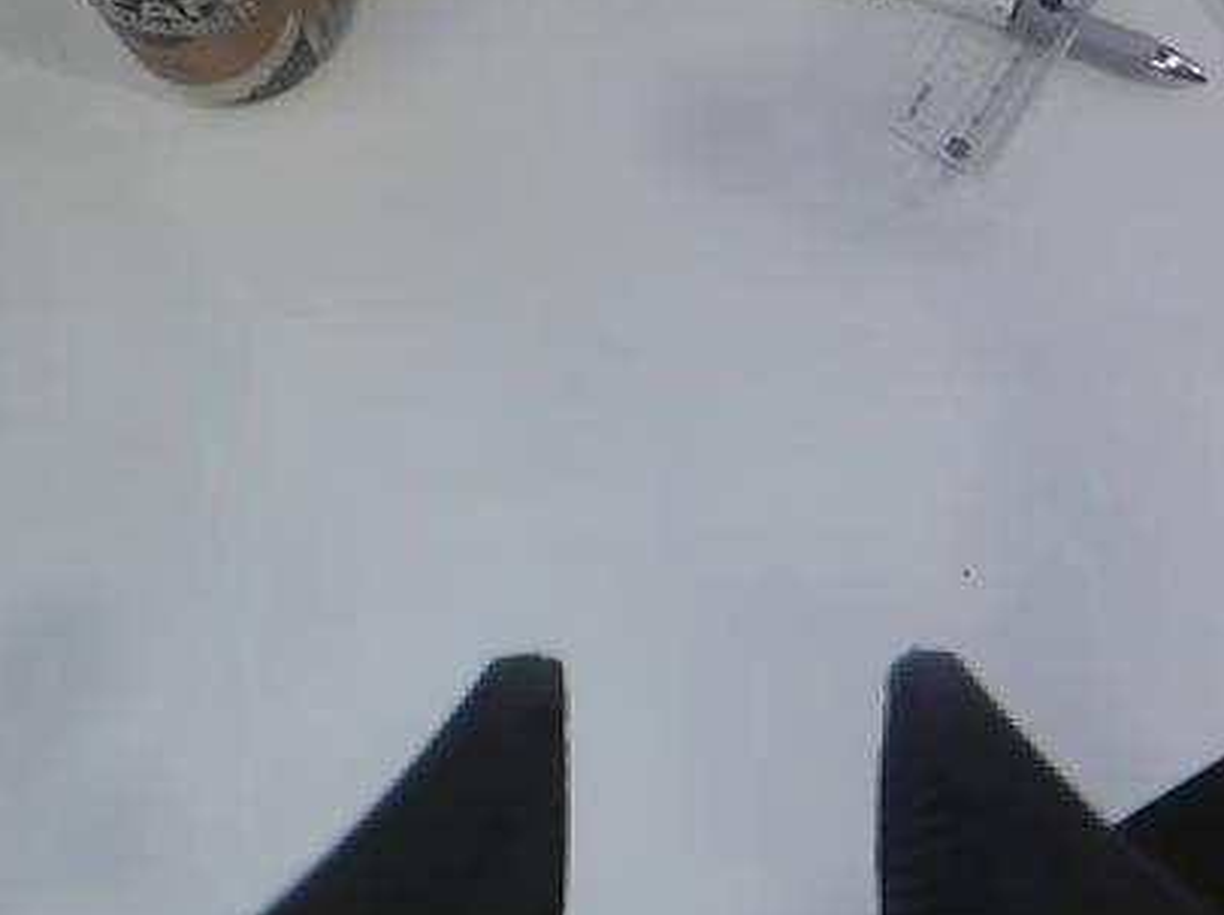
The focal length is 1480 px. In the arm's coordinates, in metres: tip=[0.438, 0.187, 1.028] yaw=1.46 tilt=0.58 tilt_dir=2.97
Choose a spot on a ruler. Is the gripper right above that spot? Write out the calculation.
Ruler: at (974, 86)
Where the gripper would land: (670, 713)
Error right in the picture ≈ 0.081 m
Error up in the picture ≈ 0.168 m
Picture right, in the arm's axes = (cos(yaw), sin(yaw)) = (cos(1.46), sin(1.46)) = (0.111, 0.994)
Picture up, in the arm's axes = (-sin(yaw), cos(yaw)) = (-0.994, 0.111)
Move = error right · picture right + error up · picture up = 0.081 · (0.111, 0.994) + 0.168 · (-0.994, 0.111) = (-0.158, 0.099) m
Target = tip + move = (0.438, 0.187) + (-0.158, 0.099) = (0.280, 0.286) m
Length of the move = √((-0.158)² + 0.099²) = 0.186 m
Lined up (within 0.02 m)? 0.186 ≥ 0.02, so no
